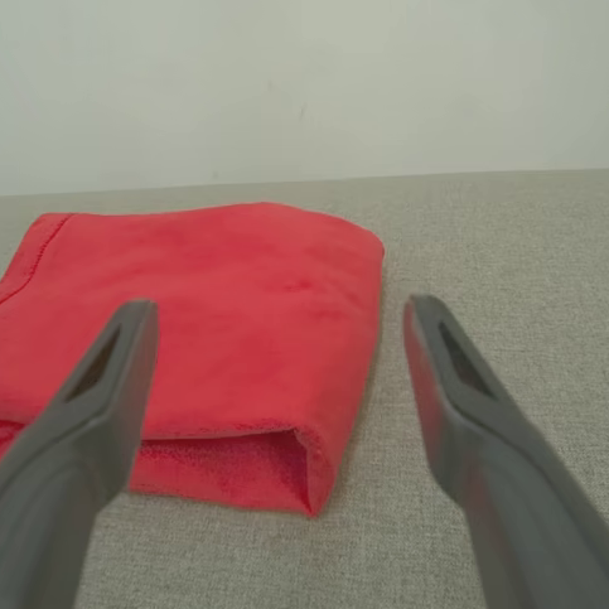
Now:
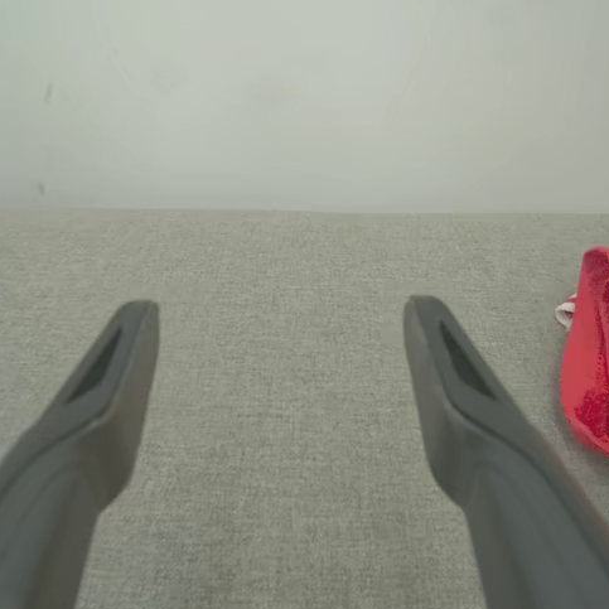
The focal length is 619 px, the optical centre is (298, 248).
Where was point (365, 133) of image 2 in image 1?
[554, 127]
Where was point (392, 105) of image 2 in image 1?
[577, 102]
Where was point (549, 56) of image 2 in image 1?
out of view
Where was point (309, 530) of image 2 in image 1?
[592, 293]
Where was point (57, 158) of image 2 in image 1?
[305, 165]
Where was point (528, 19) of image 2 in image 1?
out of view
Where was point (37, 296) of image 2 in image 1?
[375, 206]
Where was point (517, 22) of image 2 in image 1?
out of view
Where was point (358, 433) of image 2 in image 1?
out of view
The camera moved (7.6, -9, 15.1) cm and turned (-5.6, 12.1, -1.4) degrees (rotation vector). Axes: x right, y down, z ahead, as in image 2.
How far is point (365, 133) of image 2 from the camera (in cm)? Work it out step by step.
Same point in image 1: (554, 127)
Lens distortion: small
Corrected for the turn = (554, 127) rotated by (5.6, -12.1, 1.4) degrees = (419, 77)
Disparity in y = 77 − 133 = -56 px
Pixels from centre = 77 − 248 = -171 px
Depth = (focal length × move down − pixels from centre × move ahead) ÷ disparity = (619 × (-9) − (-171) × 15.1) ÷ (-56) = (-5571 − (-2582.1)) ÷ (-56) = -2988.9 ÷ (-56) = 53.4 cm
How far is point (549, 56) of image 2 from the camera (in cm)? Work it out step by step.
Same point in image 1: out of view, so can't triangulate
Depth ≈ 47.3 cm
